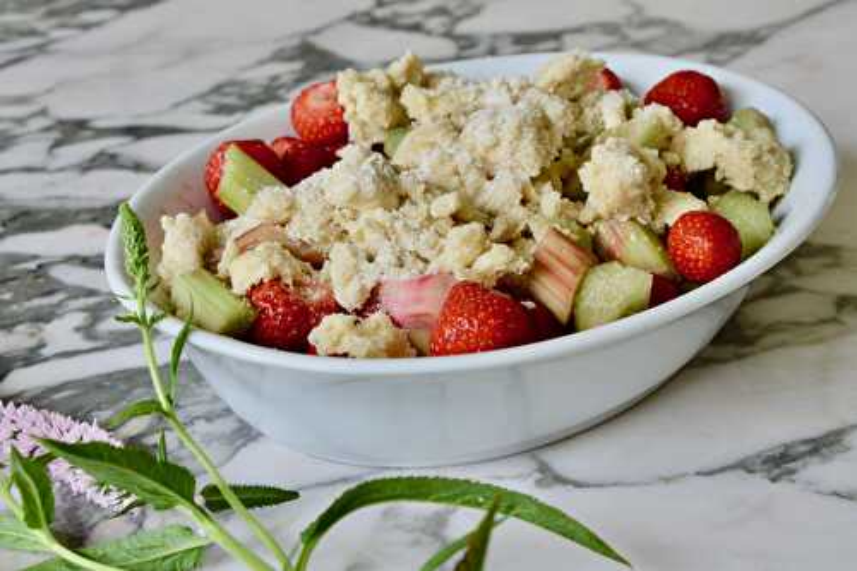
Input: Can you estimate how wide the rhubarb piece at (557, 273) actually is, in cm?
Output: Roughly 2 centimeters.
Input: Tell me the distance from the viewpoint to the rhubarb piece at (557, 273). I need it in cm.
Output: Estimated at 72 centimeters.
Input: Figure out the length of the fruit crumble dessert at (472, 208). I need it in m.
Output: Roughly 0.22 meters at its longest.
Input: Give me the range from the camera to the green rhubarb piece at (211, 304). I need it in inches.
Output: It's roughly 28 inches from the lens.
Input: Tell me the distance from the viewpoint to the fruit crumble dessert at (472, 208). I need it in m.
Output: 0.75 meters, roughly.
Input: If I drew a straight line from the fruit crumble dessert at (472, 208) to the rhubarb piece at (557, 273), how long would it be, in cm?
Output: My estimate is 4 centimeters.
